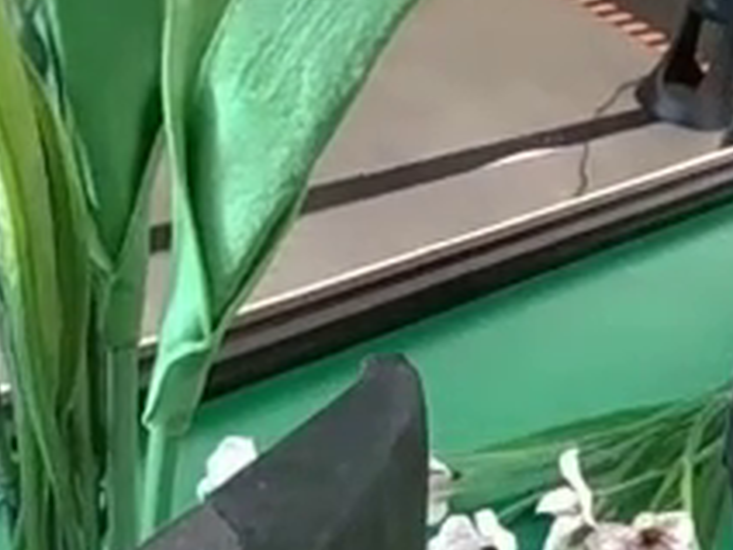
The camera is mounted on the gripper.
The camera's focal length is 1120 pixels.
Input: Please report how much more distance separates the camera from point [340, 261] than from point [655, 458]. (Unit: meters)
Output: 1.5 m
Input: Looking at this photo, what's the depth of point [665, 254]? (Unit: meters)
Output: 0.5 m
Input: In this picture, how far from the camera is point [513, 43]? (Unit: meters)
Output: 2.8 m
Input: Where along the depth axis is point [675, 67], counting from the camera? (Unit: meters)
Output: 2.7 m
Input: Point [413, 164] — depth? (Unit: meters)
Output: 2.2 m
